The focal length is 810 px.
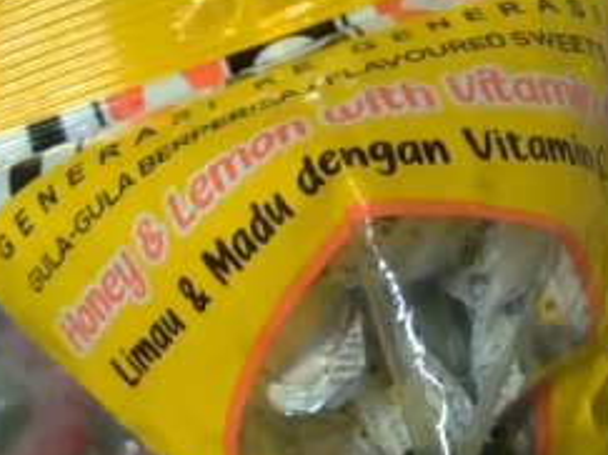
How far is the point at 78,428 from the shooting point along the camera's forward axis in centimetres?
17.3

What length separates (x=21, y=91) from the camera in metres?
0.11

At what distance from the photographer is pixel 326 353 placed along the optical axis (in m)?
0.10

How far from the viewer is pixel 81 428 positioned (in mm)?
173

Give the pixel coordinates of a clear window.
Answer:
(344, 266)
